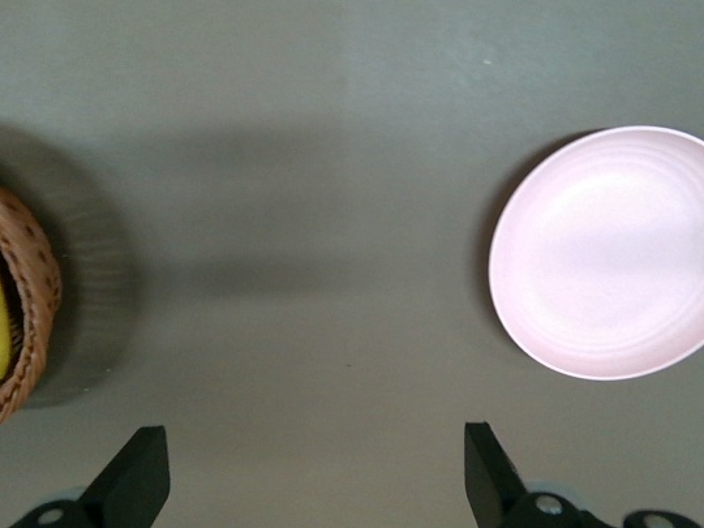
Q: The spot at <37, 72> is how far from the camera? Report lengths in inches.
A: 14.3 inches
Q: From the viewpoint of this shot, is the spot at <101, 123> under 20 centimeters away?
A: no
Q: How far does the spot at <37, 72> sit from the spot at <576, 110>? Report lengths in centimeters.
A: 39.9 centimeters
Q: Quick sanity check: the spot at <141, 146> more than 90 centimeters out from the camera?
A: no
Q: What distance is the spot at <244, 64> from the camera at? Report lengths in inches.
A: 14.2 inches
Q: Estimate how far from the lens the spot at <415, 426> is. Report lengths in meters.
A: 0.449 meters
